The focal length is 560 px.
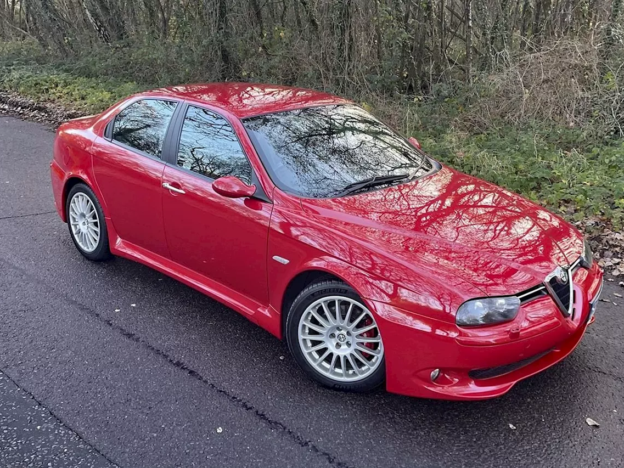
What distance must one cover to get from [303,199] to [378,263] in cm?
70

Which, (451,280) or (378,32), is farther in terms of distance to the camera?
(378,32)

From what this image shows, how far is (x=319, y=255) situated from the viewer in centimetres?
314

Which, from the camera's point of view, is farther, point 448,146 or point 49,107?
point 49,107

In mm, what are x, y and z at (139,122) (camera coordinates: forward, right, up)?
(4440, -1355, 878)

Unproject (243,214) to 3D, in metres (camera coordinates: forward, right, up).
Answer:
(3.50, -0.42, 0.12)

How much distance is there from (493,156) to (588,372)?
4069mm

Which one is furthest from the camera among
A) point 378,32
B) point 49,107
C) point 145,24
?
point 145,24

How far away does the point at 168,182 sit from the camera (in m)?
3.93

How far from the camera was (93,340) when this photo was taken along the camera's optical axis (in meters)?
3.76

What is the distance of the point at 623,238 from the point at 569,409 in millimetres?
2682

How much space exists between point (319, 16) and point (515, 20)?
11.0 ft

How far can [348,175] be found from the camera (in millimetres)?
3716

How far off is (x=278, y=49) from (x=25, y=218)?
6.44 metres

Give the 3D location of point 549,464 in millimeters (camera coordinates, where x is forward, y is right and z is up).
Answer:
(2695, 1146, -1117)

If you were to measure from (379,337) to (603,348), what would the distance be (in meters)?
1.68

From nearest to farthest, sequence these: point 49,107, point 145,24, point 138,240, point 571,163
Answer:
point 138,240
point 571,163
point 49,107
point 145,24

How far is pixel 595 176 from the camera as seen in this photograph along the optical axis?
20.4 ft

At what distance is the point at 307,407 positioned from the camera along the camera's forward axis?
122 inches

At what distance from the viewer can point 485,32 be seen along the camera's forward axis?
895 cm

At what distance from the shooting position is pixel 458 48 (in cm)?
955

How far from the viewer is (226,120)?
3.86 meters

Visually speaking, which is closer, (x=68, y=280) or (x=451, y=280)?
(x=451, y=280)
